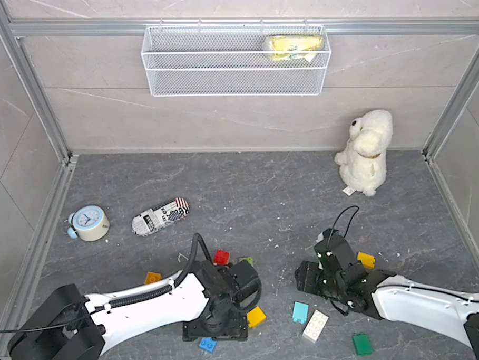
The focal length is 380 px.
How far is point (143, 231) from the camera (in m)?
1.016
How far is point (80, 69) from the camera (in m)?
1.047
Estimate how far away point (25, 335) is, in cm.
46.4
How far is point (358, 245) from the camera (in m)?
1.018
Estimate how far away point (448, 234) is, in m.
1.040
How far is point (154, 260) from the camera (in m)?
0.986
